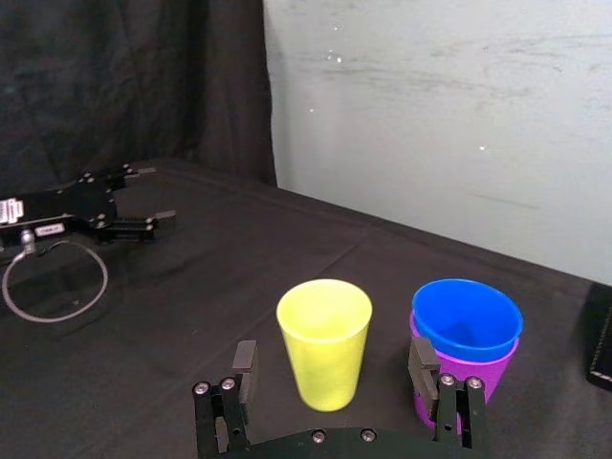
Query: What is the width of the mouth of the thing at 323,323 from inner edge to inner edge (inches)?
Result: 2.3
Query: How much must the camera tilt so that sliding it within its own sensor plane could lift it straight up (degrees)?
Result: 29
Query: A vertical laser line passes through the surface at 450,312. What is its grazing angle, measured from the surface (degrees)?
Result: 6
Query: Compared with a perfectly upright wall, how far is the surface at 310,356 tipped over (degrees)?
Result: 9
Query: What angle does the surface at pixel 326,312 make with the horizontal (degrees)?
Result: 82
